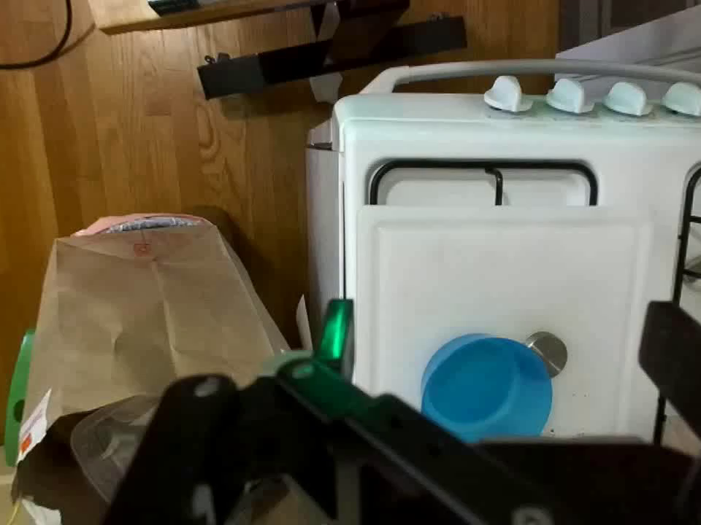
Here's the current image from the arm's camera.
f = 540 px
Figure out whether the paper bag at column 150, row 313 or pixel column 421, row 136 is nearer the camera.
Checking pixel column 421, row 136 against the paper bag at column 150, row 313, the one with less depth is pixel column 421, row 136.
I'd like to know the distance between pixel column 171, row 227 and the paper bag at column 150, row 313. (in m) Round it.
Pixel column 171, row 227 and the paper bag at column 150, row 313 sit about 0.26 m from each other.
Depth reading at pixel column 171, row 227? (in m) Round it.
Relative to the camera, pixel column 171, row 227 sits at a depth of 0.88 m.
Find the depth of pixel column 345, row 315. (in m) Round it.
From the lens, pixel column 345, row 315 is about 0.14 m away.
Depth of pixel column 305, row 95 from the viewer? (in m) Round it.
Pixel column 305, row 95 lies at roughly 1.38 m from the camera.
